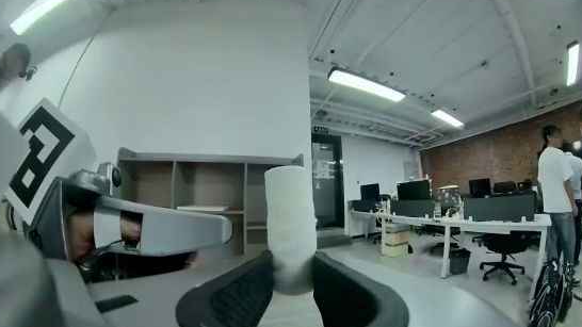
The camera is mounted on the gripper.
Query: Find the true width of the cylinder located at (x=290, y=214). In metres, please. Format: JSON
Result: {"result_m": 0.032}
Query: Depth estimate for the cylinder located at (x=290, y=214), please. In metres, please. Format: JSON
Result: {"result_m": 0.103}
